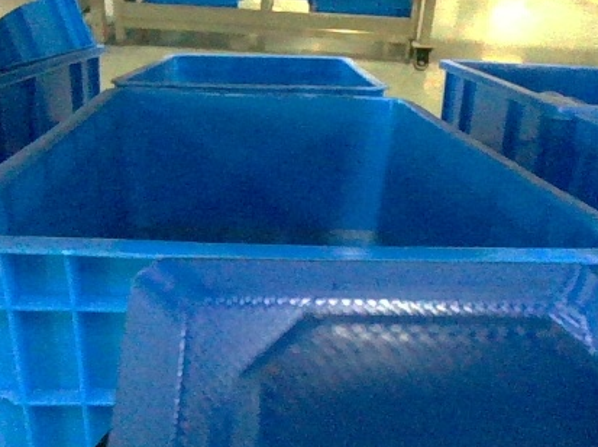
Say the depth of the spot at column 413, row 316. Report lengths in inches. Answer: 3.9 inches from the camera.
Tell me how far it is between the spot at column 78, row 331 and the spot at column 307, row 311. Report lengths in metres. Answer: Approximately 0.177 metres.
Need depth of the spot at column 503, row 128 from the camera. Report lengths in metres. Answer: Somewhere near 0.795 metres.
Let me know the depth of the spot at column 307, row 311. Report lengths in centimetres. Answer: 9.4 centimetres from the camera.
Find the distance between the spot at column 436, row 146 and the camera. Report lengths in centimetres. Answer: I'd estimate 51.2 centimetres.
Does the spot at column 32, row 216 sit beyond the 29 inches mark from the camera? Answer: no
